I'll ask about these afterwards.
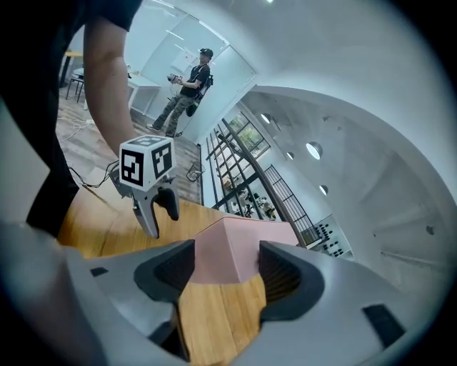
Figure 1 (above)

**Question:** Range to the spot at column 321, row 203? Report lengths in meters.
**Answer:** Roughly 4.97 m.

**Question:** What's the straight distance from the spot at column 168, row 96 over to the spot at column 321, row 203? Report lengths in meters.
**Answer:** Roughly 7.96 m.

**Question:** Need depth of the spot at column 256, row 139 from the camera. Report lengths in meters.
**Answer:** Roughly 6.79 m.

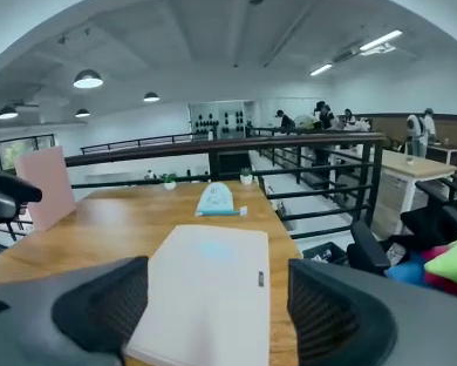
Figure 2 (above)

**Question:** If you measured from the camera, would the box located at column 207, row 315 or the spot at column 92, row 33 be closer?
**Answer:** The box located at column 207, row 315.

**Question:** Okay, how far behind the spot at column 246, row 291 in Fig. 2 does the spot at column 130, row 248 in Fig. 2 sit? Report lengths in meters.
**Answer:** Roughly 0.19 m.

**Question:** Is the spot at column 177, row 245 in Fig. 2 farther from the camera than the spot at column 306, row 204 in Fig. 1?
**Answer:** No.

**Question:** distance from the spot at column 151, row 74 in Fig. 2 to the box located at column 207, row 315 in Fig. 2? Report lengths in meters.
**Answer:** Roughly 7.25 m.

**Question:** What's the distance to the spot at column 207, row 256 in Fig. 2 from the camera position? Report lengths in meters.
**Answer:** Roughly 0.36 m.

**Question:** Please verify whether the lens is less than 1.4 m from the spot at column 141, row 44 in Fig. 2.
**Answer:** No.

